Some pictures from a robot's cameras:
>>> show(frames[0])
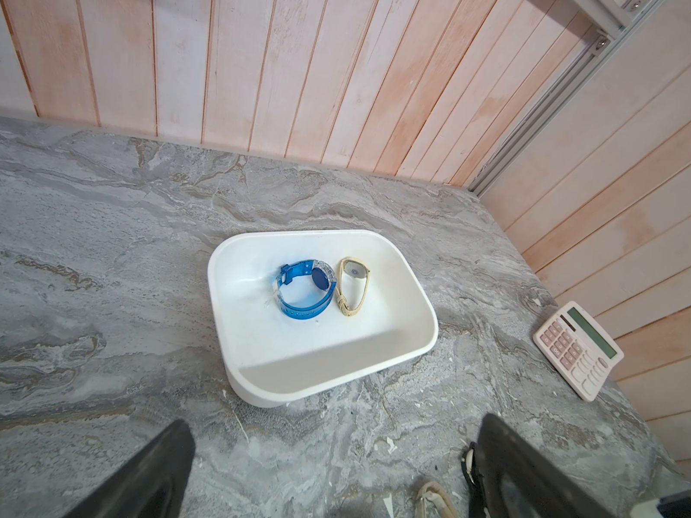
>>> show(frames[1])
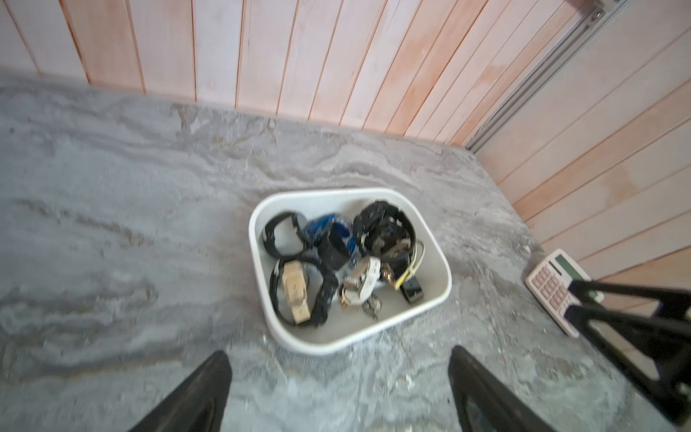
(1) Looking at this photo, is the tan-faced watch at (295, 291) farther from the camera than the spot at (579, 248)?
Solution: nope
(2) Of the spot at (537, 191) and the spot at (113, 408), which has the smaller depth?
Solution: It looks like the spot at (113, 408) is nearer.
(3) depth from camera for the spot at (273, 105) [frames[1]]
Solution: About 45.2 cm from the camera.
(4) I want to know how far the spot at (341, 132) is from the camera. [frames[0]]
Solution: Depth: 54.5 cm.
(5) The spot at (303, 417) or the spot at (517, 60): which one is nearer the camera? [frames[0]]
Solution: The spot at (303, 417) is closer to the camera.
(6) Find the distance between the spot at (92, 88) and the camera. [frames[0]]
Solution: The camera is 36.1 cm from the spot at (92, 88).
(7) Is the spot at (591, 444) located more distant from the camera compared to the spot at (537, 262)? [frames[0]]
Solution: nope
